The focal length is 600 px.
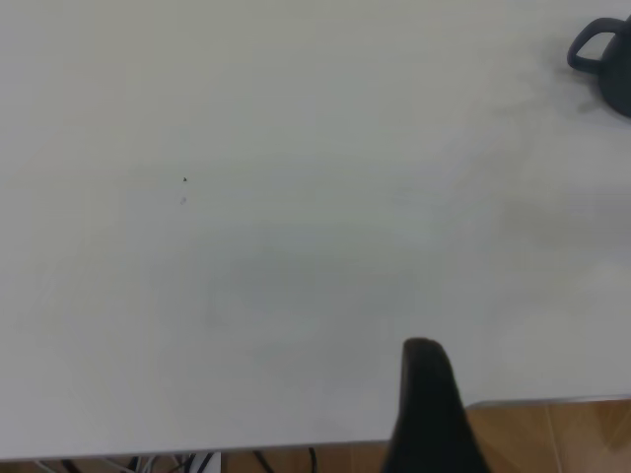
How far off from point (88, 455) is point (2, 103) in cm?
34.6

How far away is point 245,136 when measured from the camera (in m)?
0.568

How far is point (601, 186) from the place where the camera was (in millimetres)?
544

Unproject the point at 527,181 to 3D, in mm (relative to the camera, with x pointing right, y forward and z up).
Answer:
(185, 547, 56)

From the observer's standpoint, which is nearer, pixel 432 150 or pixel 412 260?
pixel 412 260

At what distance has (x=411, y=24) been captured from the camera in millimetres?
625

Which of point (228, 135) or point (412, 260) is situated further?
point (228, 135)

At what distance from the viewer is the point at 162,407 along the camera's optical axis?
18.32 inches

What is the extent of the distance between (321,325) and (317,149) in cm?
17.1

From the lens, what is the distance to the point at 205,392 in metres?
0.470

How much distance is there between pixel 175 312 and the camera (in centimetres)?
49.6

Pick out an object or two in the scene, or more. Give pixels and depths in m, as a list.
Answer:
- cup [603, 59]: 0.559 m

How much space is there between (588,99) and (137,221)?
0.437 metres

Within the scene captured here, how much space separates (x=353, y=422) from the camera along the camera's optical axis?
18.04 inches

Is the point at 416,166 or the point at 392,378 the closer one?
the point at 392,378

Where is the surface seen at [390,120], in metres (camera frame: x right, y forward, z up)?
(0.065, 0.575, 0.117)

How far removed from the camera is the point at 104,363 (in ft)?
1.573

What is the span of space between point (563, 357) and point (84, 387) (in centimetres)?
37.5
